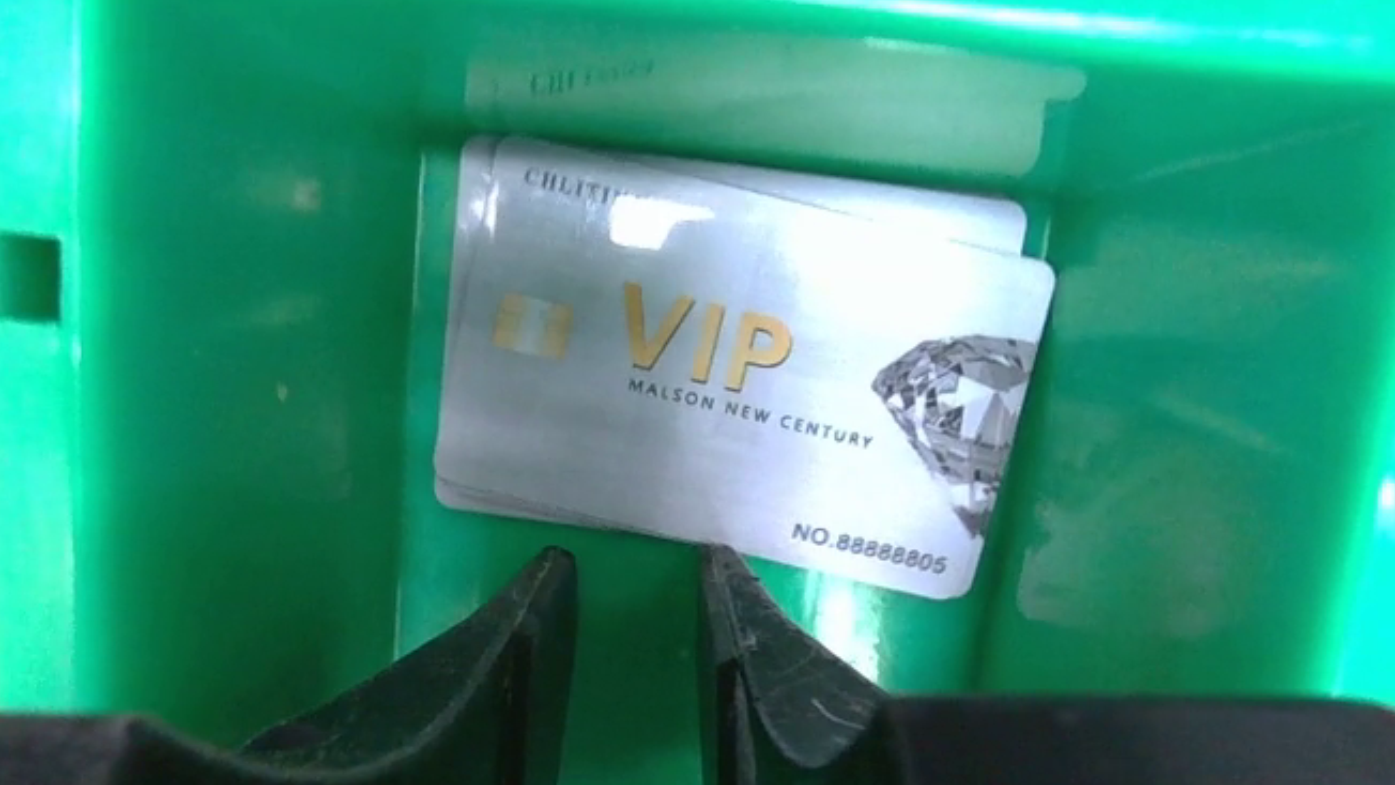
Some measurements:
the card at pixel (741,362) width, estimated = 54 mm
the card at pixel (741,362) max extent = 88 mm
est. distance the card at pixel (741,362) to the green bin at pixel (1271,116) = 77 mm
